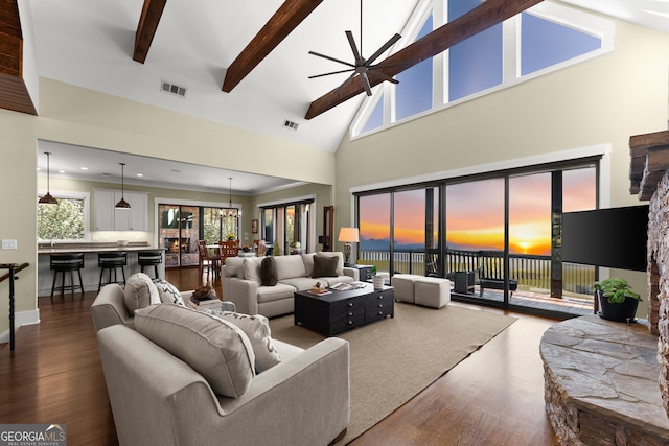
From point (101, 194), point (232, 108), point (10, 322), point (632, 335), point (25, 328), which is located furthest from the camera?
point (101, 194)

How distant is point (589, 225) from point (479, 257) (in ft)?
10.4

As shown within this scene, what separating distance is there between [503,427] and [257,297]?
10.2ft

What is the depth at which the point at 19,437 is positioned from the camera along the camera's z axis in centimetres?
171

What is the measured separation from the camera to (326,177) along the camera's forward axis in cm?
782

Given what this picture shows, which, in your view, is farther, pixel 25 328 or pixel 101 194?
pixel 101 194

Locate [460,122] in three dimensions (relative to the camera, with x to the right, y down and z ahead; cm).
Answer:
(238, -189, 546)

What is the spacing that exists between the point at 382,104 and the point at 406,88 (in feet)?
2.31

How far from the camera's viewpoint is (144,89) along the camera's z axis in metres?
4.77

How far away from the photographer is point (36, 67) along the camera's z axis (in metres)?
3.83

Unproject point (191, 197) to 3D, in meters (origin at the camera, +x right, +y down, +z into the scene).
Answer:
(-5.05, -0.89, 10.25)

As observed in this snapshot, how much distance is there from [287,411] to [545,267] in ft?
18.7

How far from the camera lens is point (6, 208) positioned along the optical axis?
3814mm

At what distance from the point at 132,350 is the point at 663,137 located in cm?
266

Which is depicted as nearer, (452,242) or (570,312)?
(570,312)

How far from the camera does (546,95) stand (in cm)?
446

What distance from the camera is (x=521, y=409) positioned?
2102mm

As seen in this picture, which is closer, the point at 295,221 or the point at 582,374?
the point at 582,374

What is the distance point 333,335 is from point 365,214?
4322mm

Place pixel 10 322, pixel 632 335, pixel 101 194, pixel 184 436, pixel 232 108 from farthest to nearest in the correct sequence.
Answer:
pixel 101 194 > pixel 232 108 > pixel 10 322 > pixel 632 335 > pixel 184 436

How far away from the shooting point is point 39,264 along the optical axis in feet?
18.9

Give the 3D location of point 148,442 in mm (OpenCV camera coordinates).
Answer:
(-748, 885, 1166)

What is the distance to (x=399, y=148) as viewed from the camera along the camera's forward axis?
6445mm
